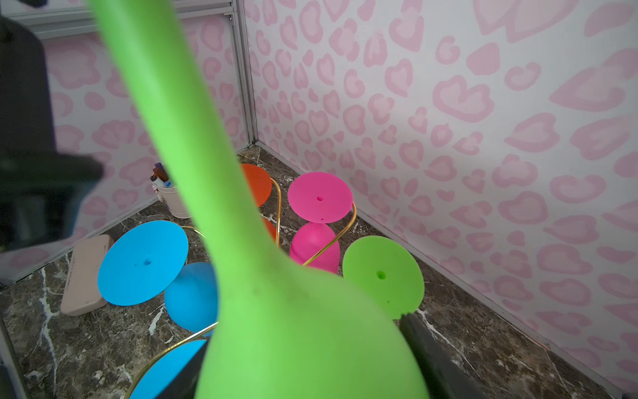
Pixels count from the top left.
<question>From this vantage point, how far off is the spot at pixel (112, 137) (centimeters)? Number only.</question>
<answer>54.9</answer>
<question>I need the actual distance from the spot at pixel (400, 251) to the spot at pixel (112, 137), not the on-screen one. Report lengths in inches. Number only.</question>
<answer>27.5</answer>
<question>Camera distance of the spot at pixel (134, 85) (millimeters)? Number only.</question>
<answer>46</answer>
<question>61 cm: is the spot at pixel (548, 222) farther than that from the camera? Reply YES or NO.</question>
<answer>NO</answer>
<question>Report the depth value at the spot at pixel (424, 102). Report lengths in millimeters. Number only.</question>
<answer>447</answer>
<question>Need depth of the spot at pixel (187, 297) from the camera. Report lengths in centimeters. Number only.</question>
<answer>26.0</answer>
